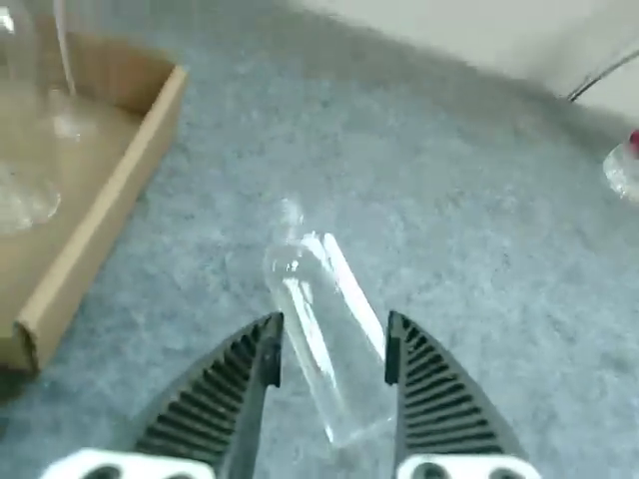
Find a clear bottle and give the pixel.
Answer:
(324, 330)

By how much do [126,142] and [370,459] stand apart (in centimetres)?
18.8

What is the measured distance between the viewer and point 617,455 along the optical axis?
23.2 cm

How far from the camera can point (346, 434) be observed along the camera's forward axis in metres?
0.19

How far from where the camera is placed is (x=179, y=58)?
28.1cm

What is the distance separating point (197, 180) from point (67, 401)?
4.64 inches

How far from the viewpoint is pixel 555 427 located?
228 millimetres

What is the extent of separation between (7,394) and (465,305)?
0.21 metres

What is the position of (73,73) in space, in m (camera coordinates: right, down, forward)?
(-0.132, -0.085, 0.231)

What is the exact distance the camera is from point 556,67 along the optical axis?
18.15 inches

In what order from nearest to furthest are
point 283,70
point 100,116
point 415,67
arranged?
point 100,116
point 283,70
point 415,67

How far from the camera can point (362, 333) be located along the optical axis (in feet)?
0.71

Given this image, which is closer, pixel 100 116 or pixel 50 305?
pixel 50 305

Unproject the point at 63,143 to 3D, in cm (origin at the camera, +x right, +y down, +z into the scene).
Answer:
(-12.6, -4.6, 21.3)

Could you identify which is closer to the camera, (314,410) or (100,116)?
(314,410)

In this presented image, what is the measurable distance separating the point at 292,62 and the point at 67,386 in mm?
255

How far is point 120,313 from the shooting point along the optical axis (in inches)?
7.07

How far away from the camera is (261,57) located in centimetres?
31.5
